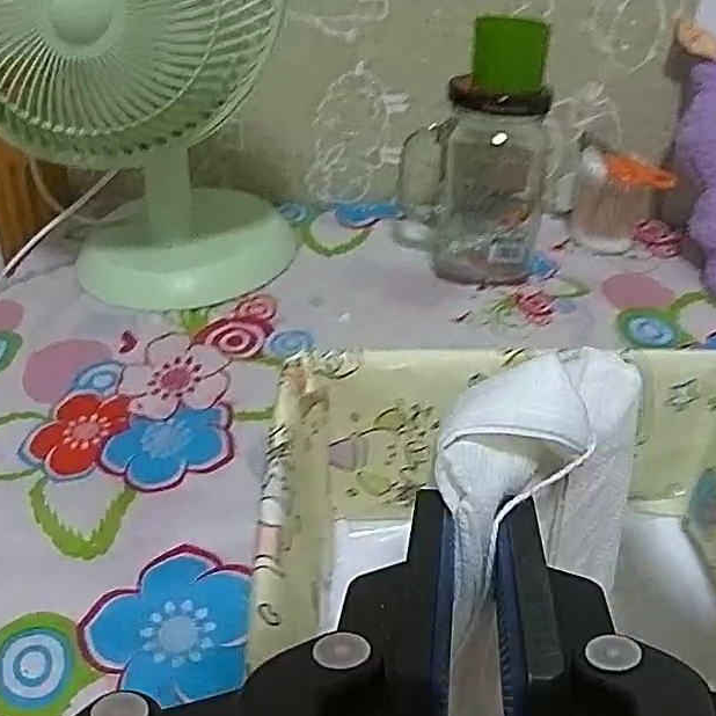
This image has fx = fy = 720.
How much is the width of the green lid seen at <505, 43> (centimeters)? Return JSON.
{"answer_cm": 4.7}

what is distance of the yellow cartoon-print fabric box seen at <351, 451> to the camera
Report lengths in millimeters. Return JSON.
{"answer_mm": 280}

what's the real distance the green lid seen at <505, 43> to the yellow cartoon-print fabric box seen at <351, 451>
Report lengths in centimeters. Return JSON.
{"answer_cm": 28.8}

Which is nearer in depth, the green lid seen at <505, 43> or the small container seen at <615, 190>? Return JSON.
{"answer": "green lid"}

